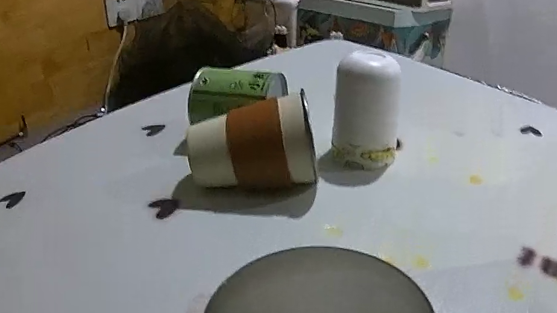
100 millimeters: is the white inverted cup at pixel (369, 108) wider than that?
no
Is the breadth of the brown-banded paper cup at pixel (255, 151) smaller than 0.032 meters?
no
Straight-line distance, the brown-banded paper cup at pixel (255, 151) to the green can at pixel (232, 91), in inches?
3.8 inches
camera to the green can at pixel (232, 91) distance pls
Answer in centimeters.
41.0 centimeters
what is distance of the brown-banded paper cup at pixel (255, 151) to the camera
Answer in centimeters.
34.9 centimeters
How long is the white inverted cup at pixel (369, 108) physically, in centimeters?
10.9 centimeters
